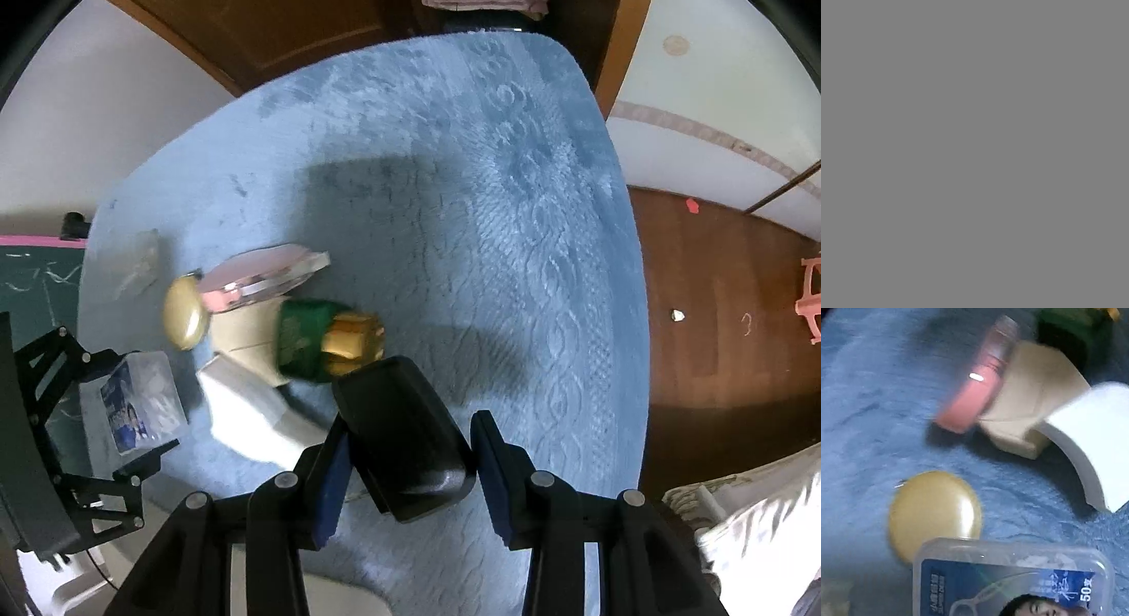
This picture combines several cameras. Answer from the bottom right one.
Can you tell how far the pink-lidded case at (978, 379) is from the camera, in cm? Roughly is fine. About 14 cm from the camera.
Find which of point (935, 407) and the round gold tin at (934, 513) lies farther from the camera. Point (935, 407) sits farther back.
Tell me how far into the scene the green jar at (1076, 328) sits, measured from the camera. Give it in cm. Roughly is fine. That's 13 cm.
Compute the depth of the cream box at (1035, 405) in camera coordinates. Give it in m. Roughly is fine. Depth: 0.14 m.
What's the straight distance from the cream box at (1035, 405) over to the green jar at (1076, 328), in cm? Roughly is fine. It's about 4 cm.
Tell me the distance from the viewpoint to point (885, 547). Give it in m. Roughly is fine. Around 0.17 m.
